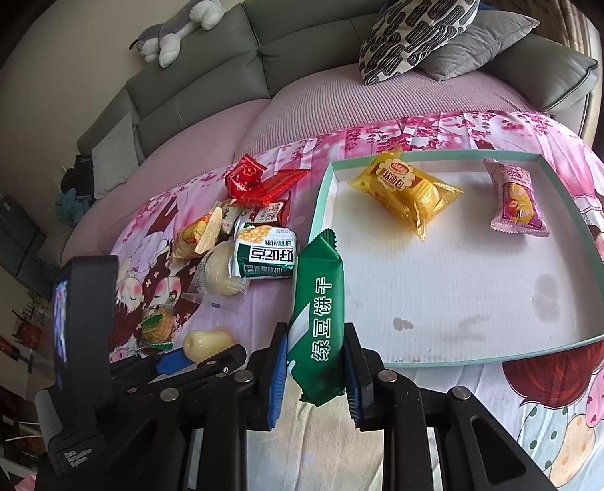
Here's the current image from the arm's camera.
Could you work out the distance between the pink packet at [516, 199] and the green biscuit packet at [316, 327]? 208 mm.
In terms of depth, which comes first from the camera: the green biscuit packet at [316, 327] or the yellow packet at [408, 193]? The green biscuit packet.
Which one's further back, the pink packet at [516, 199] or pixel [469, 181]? Pixel [469, 181].
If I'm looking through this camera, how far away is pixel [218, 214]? 310 mm.
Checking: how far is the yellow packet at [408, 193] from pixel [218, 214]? 230 mm.
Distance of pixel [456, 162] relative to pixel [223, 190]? 364 mm.
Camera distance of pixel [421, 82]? 410 mm.
